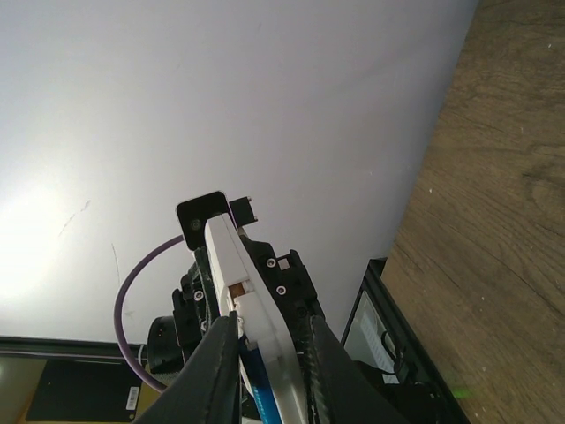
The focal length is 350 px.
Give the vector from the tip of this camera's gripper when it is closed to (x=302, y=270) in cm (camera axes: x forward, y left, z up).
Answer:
(16.9, -1.5, -1.0)

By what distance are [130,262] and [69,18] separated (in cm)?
43.2

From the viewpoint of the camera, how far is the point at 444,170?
51.2 centimetres

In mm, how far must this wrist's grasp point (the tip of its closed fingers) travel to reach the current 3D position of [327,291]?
698

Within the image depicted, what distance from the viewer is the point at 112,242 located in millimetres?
669

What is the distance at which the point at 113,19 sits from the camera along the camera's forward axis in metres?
0.505

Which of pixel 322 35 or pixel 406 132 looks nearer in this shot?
pixel 322 35

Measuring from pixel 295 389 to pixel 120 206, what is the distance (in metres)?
0.627

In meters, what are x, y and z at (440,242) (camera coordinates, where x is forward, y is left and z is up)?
(0.501, -0.234, -0.045)

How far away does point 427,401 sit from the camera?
443 millimetres

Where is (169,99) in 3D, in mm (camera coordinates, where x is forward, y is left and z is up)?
(562, 183, 184)

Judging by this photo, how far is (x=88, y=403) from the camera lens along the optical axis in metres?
0.793

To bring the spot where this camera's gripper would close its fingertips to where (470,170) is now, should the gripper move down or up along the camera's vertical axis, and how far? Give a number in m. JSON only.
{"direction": "up", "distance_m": 0.090}

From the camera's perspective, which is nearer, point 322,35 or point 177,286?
point 322,35

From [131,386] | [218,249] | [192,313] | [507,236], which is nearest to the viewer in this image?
[218,249]

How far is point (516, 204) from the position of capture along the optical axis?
378 millimetres

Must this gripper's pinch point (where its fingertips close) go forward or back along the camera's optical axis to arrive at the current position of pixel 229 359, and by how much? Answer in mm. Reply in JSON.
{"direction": "back", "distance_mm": 20}

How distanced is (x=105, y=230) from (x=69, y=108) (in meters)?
0.228

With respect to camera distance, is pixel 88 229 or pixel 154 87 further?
pixel 88 229

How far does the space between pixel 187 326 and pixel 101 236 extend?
1.643 feet

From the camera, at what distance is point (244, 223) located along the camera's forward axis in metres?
0.285

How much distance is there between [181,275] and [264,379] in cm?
66.6

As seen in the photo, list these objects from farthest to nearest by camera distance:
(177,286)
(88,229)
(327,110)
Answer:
(177,286) → (88,229) → (327,110)

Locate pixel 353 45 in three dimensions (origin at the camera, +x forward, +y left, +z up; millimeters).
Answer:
(549, -117, 267)

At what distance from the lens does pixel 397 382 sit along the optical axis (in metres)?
0.557

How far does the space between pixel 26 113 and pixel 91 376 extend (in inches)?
24.55

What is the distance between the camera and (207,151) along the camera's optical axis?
606mm
